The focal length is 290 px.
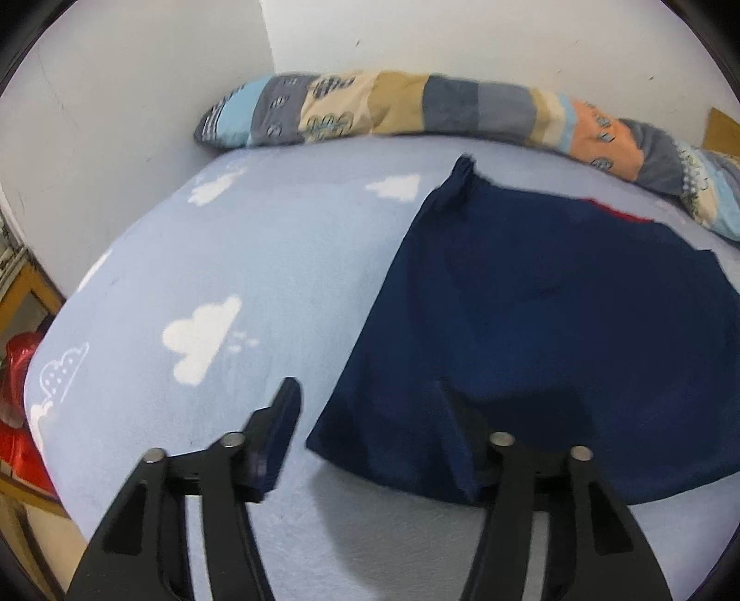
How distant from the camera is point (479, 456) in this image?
69mm

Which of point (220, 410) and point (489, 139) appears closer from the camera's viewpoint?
point (220, 410)

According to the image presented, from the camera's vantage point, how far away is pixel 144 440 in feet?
0.556

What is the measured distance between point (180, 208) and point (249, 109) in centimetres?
29.9

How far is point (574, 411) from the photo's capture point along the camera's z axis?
0.124 metres

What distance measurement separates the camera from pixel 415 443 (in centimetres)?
13.4

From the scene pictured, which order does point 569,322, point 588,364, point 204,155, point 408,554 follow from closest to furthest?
1. point 408,554
2. point 588,364
3. point 569,322
4. point 204,155

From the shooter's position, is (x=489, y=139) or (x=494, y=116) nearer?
(x=494, y=116)

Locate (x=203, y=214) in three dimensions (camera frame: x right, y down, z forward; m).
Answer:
(-0.285, -0.165, 0.408)

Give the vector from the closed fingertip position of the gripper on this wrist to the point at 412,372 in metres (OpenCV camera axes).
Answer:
(0.024, 0.000, 0.027)

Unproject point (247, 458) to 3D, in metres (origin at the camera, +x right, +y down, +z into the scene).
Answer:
(-0.035, 0.042, 0.069)

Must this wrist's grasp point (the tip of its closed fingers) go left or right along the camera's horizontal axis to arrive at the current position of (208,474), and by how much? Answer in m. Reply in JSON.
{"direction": "left", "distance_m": 0.042}

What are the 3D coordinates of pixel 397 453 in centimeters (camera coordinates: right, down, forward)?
(1.4, 7.2, 13.3)

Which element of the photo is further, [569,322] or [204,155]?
[204,155]

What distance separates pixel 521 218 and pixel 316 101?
0.510 meters

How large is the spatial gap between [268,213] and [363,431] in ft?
1.082

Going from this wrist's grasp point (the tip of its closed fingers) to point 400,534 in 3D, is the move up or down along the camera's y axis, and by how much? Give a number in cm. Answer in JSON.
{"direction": "down", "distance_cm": 8.7}

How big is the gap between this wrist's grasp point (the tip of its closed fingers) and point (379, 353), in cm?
3.8

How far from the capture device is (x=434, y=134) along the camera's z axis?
509 millimetres

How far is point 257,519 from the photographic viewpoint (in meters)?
0.132

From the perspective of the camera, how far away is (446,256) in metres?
0.224

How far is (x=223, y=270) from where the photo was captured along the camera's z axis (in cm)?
29.5

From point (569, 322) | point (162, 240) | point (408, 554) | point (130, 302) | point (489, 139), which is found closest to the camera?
point (408, 554)

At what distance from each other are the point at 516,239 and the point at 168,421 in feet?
1.139

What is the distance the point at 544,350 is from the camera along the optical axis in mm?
157

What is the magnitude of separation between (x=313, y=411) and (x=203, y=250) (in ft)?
0.924

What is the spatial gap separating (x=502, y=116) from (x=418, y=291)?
1.509 ft
